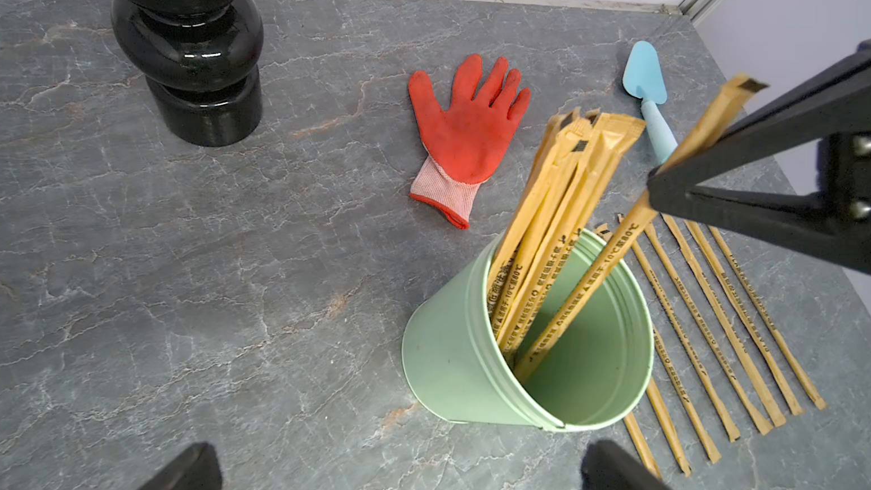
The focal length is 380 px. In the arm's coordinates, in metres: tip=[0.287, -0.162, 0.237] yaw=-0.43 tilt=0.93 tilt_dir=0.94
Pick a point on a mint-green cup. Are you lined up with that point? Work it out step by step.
Mint-green cup: pixel (598, 360)
Where the gripper would land if it went straight down: (320, 446)
Offset right in the picture ≈ 0.156 m
Offset up in the picture ≈ 0.045 m
Picture right, in the arm's axes = (cos(yaw), sin(yaw)) = (cos(-0.43), sin(-0.43)) = (0.909, -0.417)
Picture up, in the arm's axes = (-sin(yaw), cos(yaw)) = (0.417, 0.909)
Move = offset right × picture right + offset up × picture up = 0.156 × (0.909, -0.417) + 0.045 × (0.417, 0.909) = (0.161, -0.024) m
Goal = tip + move = (0.287, -0.162) + (0.161, -0.024) = (0.448, -0.186) m
Distance to move = √(0.161² + (-0.024)²) = 0.163 m
Lined up (within 0.02 m)? 0.163 ≥ 0.02, so no
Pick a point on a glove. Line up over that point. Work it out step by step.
Glove: pixel (466, 135)
Where the gripper would land if it went straight down: (320, 446)
Offset right in the picture ≈ 0.135 m
Offset up in the picture ≈ 0.289 m
Picture right, in the arm's axes = (cos(yaw), sin(yaw)) = (cos(-0.43), sin(-0.43)) = (0.909, -0.417)
Picture up, in the arm's axes = (-sin(yaw), cos(yaw)) = (0.417, 0.909)
Move = offset right × picture right + offset up × picture up = 0.135 × (0.909, -0.417) + 0.289 × (0.417, 0.909) = (0.243, 0.206) m
Goal = tip + move = (0.287, -0.162) + (0.243, 0.206) = (0.530, 0.044) m
Distance to move = √(0.243² + 0.206²) = 0.319 m
Lined up to begin with (within 0.02 m)? 0.319 ≥ 0.02, so no
